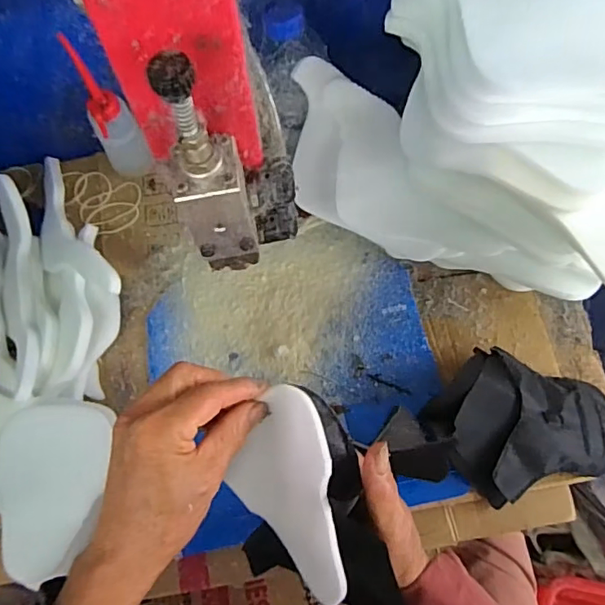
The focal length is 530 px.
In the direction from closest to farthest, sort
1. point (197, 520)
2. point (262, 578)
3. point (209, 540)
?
point (197, 520) → point (209, 540) → point (262, 578)

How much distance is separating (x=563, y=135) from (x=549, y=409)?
0.249m

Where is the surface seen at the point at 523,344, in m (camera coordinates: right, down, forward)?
(0.235, 0.048, 0.561)

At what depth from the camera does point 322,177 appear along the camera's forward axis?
1.883 feet

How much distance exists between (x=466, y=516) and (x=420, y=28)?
0.447 metres

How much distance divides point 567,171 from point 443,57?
5.36 inches

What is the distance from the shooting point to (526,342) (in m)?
0.562

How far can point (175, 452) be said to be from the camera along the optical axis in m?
0.291

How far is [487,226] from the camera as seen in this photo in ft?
1.677

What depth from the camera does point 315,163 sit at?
22.65 inches

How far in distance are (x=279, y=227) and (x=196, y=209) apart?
0.069 metres

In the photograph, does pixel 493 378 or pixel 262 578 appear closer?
pixel 493 378

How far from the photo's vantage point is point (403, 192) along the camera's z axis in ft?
1.781

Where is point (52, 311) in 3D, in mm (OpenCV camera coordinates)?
(-264, 12, 560)

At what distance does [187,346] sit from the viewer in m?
0.570

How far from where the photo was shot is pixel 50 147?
66.8cm

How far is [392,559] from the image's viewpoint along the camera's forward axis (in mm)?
324

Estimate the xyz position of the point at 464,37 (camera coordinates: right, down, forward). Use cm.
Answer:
(12.8, -20.6, 44.5)

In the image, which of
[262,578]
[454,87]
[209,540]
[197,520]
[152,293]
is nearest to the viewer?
[197,520]

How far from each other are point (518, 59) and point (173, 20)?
0.305m

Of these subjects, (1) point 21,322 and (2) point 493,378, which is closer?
(2) point 493,378

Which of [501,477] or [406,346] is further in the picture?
[406,346]

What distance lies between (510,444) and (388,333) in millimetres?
166
